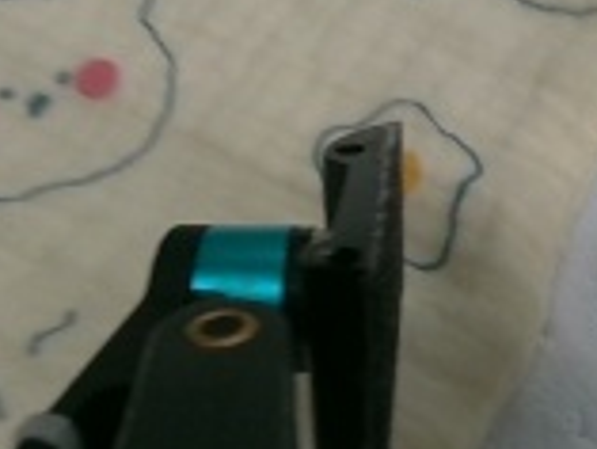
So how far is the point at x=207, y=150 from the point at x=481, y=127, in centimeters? It's about 4.7 centimeters.
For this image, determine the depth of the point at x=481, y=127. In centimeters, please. About 13.9 centimeters.
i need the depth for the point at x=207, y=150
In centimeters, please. Maybe 14.2 centimeters.
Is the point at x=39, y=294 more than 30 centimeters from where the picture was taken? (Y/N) N
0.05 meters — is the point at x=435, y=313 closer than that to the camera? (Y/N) N
